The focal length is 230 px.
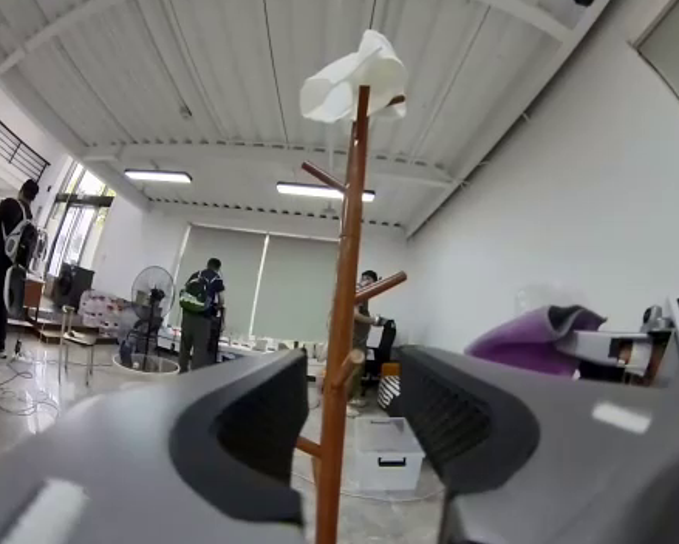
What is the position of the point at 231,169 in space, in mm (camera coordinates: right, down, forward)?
(-1496, -1356, 2833)

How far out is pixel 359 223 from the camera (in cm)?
34.5

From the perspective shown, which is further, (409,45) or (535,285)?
(535,285)

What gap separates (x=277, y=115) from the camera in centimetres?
188.6

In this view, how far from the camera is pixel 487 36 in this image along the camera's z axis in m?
0.89

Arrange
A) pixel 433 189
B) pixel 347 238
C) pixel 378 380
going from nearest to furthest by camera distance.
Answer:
pixel 347 238
pixel 433 189
pixel 378 380

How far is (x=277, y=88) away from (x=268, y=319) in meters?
3.36

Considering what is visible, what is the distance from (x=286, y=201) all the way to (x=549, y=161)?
136.84 inches

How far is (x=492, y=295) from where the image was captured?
1853 mm

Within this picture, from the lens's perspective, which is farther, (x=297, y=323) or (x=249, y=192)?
(x=297, y=323)

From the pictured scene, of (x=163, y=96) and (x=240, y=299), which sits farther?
(x=240, y=299)

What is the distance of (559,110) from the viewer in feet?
3.32

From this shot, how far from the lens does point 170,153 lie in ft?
7.70

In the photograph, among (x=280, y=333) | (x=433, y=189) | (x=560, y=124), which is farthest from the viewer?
(x=280, y=333)

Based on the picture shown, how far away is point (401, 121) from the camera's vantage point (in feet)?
6.01

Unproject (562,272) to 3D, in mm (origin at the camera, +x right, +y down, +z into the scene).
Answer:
(1427, 56, 1143)

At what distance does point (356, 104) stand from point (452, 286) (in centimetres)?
263.4

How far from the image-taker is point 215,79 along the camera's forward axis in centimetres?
148.2

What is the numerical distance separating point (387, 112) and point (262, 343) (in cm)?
393.3

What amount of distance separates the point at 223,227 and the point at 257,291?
53.63 inches

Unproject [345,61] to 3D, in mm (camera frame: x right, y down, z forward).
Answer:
(6, -447, 377)

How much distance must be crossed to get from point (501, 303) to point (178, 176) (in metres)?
3.77

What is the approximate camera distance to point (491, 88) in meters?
1.28
